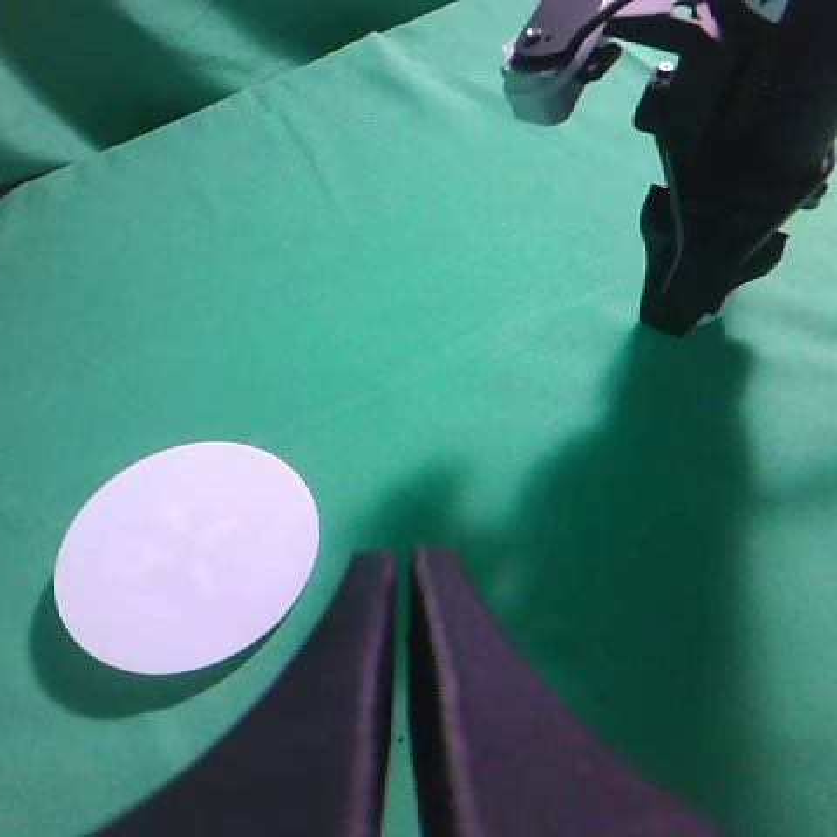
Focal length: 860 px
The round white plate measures 11.8 centimetres across.
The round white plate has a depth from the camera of 38.3 centimetres.
